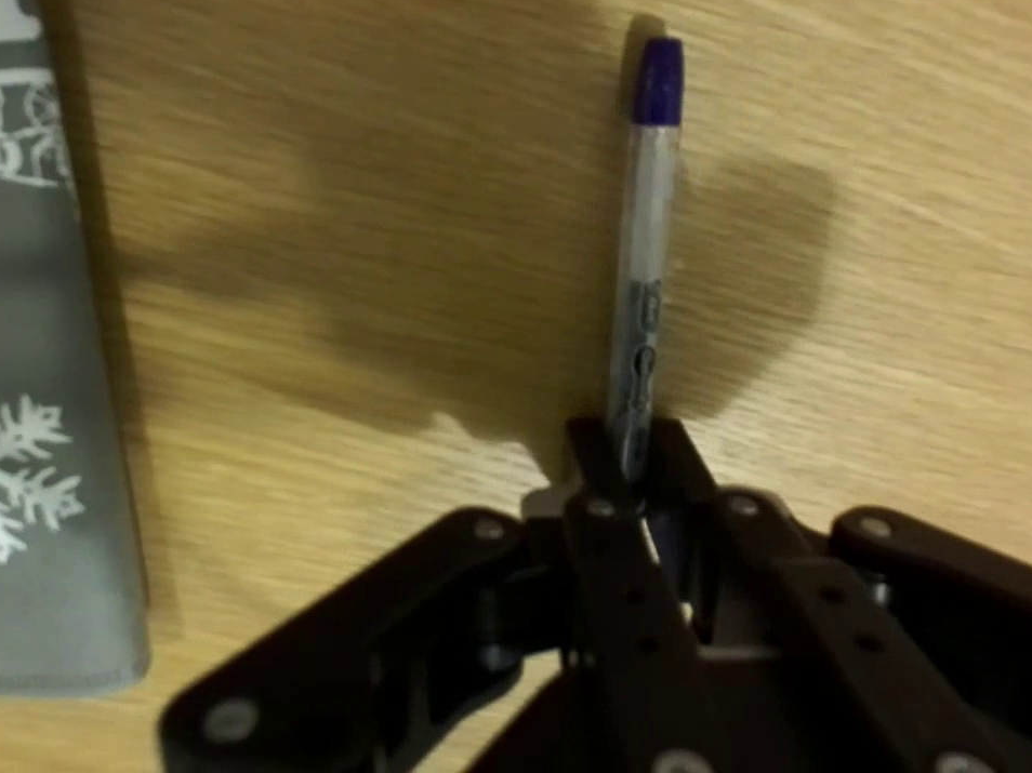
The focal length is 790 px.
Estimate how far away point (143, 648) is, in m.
0.167
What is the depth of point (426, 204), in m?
0.150
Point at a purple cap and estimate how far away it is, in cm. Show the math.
Position in the image: (657, 111)
Endpoints: (655, 125), (662, 38)
Apparent span = sqrt((662 - 655)**2 + (125 - 38)**2) = 87 px
Physical span ~ 1.4 cm
Depth = focal length * physical span / apparent span = 790 * 1.4 / 87 = 12.7 cm
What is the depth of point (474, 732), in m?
0.118
